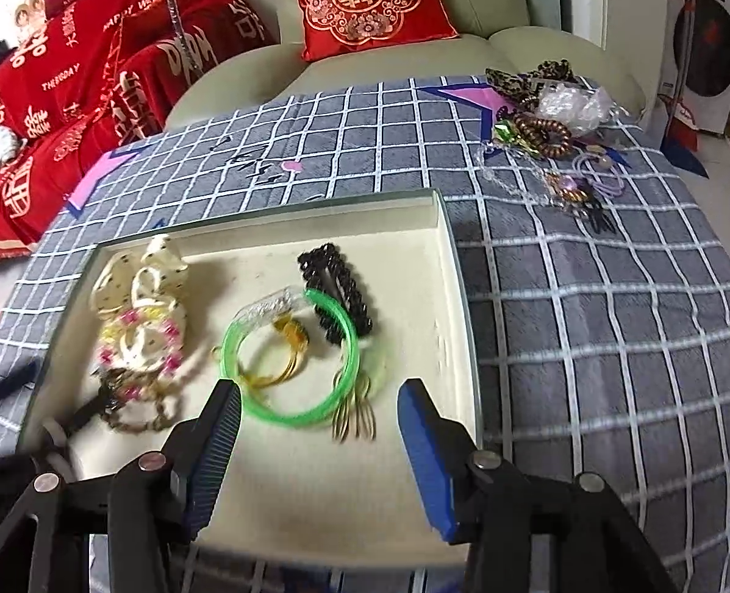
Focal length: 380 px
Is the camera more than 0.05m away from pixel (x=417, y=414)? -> yes
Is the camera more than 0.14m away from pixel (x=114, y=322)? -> yes
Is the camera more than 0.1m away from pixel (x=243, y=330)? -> yes
